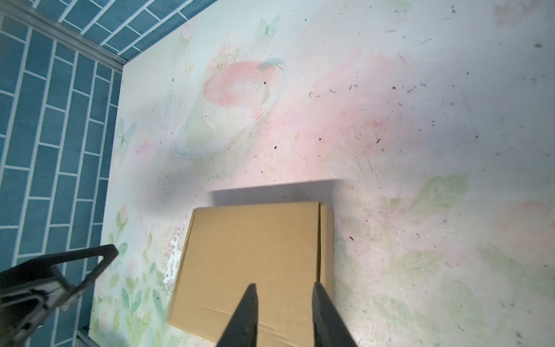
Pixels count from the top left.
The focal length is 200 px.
<question>Quick check: fingertips to the box @ x=264, y=245, along the approach axis, how far?
A: 0.103 m
B: 0.048 m</question>
<answer>A: 0.103 m</answer>
<question>Tell me the sideways distance I'd have to cover to line up with the box @ x=264, y=245.</question>
<answer>left: 0.017 m</answer>
